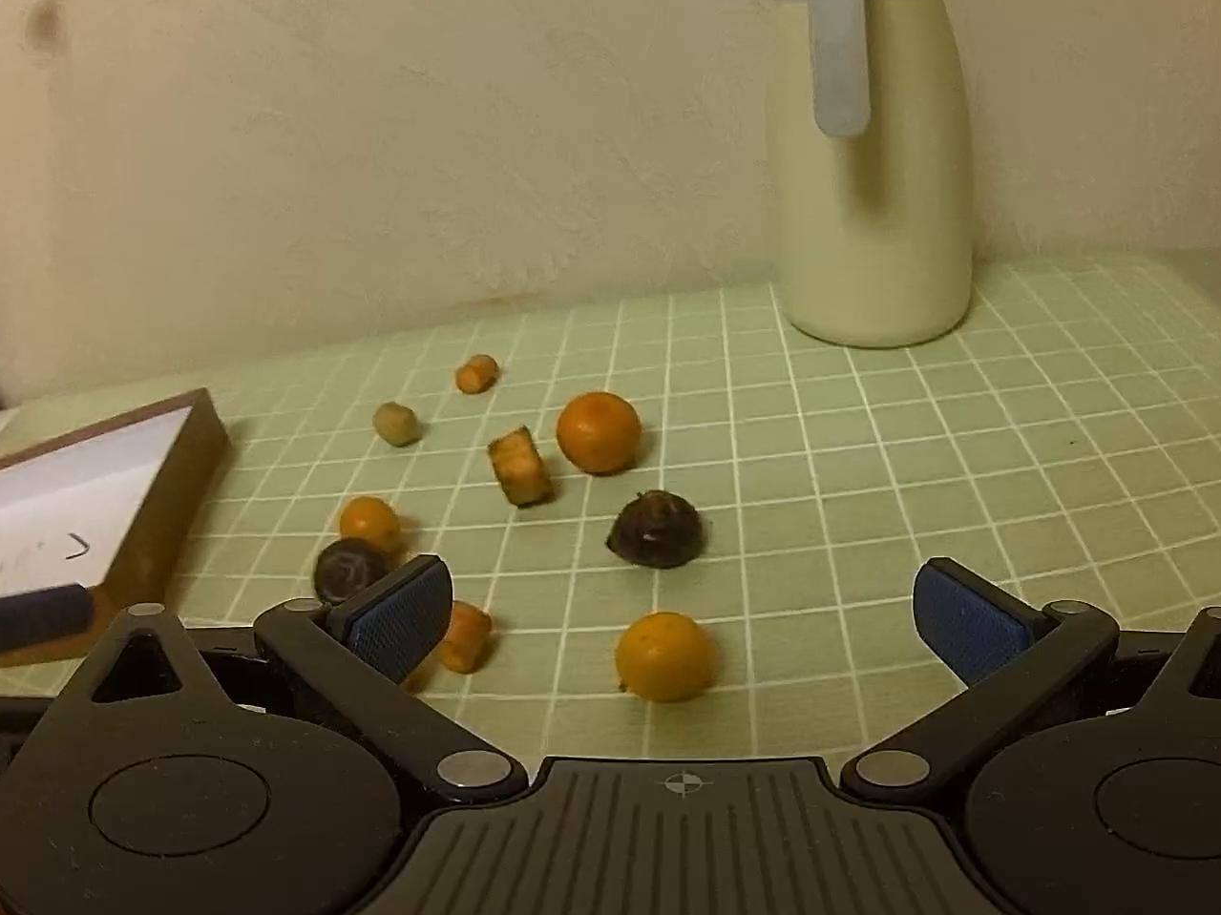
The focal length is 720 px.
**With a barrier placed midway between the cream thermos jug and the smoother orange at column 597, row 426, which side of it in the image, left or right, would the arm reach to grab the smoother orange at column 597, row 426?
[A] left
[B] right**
A

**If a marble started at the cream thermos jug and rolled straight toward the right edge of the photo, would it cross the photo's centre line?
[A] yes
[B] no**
B

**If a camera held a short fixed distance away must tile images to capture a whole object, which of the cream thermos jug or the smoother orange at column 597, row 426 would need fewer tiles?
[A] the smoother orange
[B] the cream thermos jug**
A

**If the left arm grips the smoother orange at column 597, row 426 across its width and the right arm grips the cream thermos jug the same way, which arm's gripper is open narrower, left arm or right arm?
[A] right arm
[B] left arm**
B

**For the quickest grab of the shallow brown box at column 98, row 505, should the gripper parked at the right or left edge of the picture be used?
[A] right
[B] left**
B

